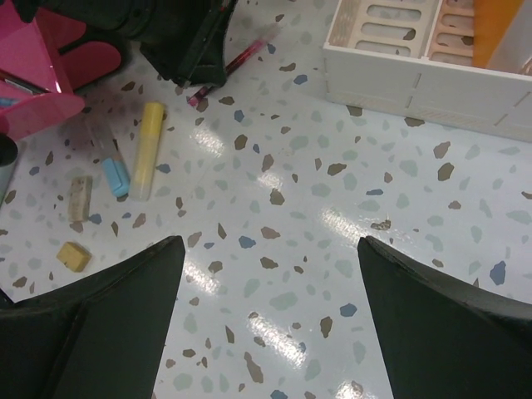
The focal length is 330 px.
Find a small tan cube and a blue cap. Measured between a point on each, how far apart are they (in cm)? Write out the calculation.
Small tan cube: at (72, 255), depth ~ 37.0 cm
Blue cap: at (115, 169), depth ~ 37.9 cm
Gap across the image ~ 10.8 cm
Depth gap = 37.9 - 37.0 = 0.9 cm
Distance = sqrt(gap across the image**2 + depth gap**2) = sqrt(10.8**2 + 0.9**2) = 10.8 cm
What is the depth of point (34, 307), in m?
0.069
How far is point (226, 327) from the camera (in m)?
0.331
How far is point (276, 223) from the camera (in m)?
0.343
